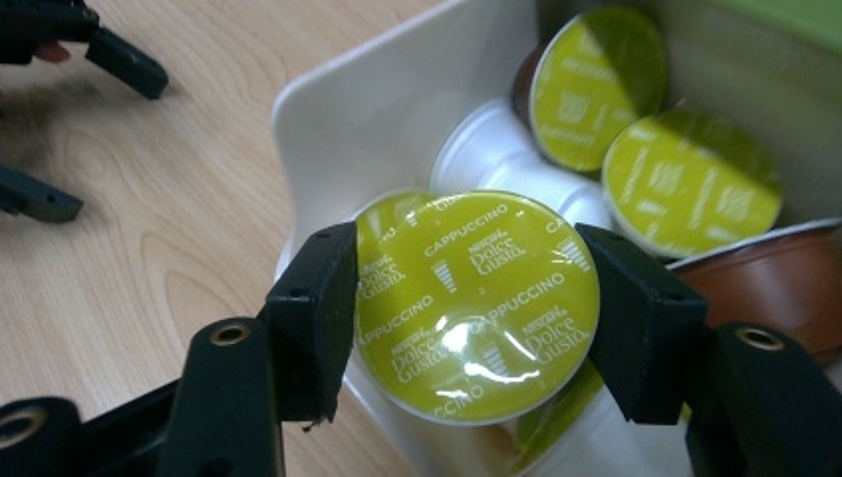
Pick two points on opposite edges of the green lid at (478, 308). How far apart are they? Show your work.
Real span: about 4.6 cm
Edge pixels: (357, 302), (597, 314)
Span in the image = sqrt((597 - 357)^2 + (314 - 302)^2) = 240 px
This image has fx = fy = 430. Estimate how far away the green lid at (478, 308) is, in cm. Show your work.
Depth = focal length * real span / span in the image = 430 * 4.6 / 240 = 8.2 cm
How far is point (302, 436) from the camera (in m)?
0.163
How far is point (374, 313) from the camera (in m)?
0.085
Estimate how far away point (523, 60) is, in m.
0.162
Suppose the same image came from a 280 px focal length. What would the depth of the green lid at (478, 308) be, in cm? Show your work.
Depth = focal length * real span / span in the image = 280 * 4.6 / 240 = 5.4 cm
